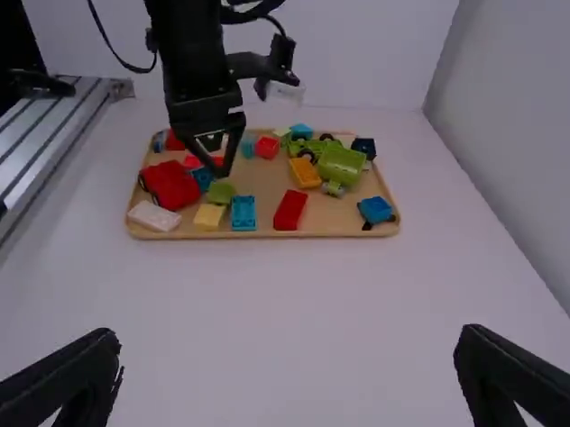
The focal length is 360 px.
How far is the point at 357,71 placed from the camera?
732mm

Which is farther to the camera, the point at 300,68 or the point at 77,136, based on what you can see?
the point at 300,68

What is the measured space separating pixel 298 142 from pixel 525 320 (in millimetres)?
406

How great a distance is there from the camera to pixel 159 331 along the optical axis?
36.1 cm

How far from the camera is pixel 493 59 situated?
595 millimetres

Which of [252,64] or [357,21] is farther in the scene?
[357,21]

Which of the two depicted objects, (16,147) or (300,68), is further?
(300,68)

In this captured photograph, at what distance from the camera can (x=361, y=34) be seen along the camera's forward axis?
2.243 ft

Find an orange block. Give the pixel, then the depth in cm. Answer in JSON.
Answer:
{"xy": [305, 172], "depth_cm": 54.8}

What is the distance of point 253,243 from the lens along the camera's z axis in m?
0.461

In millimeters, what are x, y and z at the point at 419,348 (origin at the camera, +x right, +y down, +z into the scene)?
(143, 143, 371)

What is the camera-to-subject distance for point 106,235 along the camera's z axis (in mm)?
449

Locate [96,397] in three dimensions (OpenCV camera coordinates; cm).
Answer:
(-4.5, 4.4, 8.4)

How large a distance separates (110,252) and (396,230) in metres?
0.373

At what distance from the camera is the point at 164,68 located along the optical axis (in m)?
0.310

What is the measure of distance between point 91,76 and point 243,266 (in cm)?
54.7

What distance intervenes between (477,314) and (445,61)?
0.563 meters

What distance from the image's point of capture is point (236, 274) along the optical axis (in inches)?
16.61
